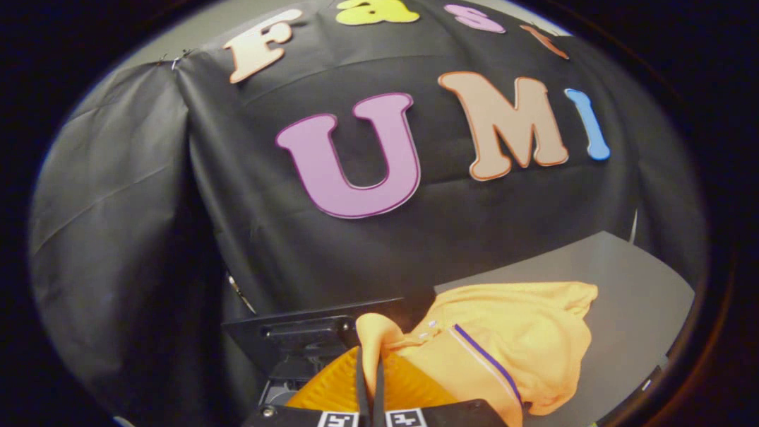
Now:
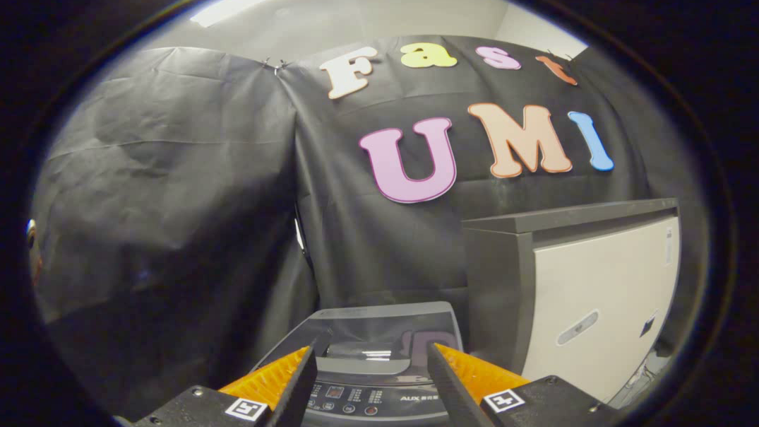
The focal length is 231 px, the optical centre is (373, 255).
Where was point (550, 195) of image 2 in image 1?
[539, 196]
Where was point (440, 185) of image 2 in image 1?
[399, 192]
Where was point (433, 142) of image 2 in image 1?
[384, 130]
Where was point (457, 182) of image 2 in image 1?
[422, 185]
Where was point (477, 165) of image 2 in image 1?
[450, 161]
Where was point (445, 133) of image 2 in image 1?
[402, 116]
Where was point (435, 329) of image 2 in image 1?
hidden
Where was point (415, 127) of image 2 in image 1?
[356, 110]
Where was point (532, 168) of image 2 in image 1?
[524, 163]
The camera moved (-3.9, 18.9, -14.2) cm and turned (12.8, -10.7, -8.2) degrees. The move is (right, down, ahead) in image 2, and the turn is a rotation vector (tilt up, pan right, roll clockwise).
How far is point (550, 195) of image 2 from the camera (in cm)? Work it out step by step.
In image 1: (539, 196)
Lens distortion: too large to triangulate
Depth by eye: about 50.7 cm
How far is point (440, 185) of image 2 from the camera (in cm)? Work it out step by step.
In image 1: (399, 192)
Lens distortion: too large to triangulate
Depth by eye: about 58.7 cm
